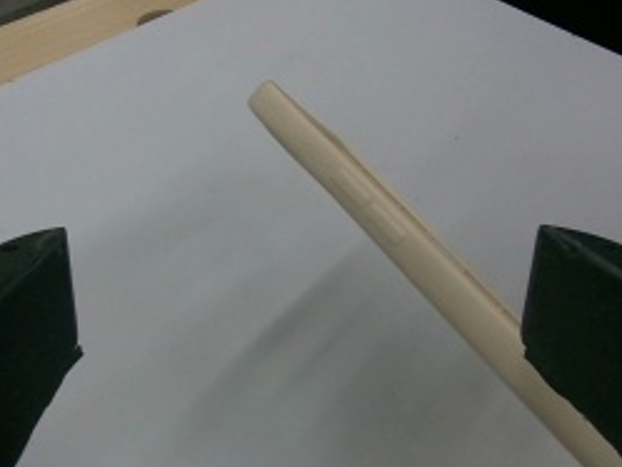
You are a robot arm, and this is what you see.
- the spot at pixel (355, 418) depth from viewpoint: 25.1 cm.
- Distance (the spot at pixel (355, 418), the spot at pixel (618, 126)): 31.4 cm.
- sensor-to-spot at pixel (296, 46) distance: 42.9 cm.
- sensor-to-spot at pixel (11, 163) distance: 30.8 cm.
